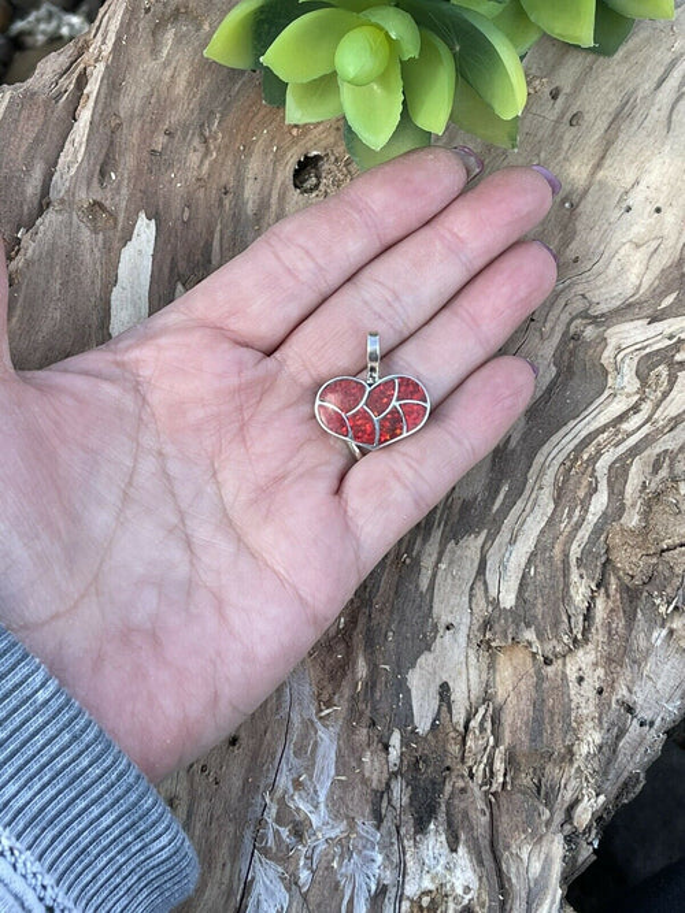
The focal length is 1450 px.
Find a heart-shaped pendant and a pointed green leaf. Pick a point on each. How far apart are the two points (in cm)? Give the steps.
Heart-shaped pendant: at (371, 405), depth: about 31.7 cm
Pointed green leaf: at (430, 84), depth: about 30.3 cm
Difference in the image plane: about 6.8 cm
Depth difference = 31.7 - 30.3 = 1.4 cm
Distance = sqrt(difference in the image plane^2 + depth difference^2) = sqrt(6.8^2 + 1.4^2) = 6.9 cm
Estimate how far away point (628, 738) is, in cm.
32.6
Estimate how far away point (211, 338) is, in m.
0.319
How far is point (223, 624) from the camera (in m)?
0.306
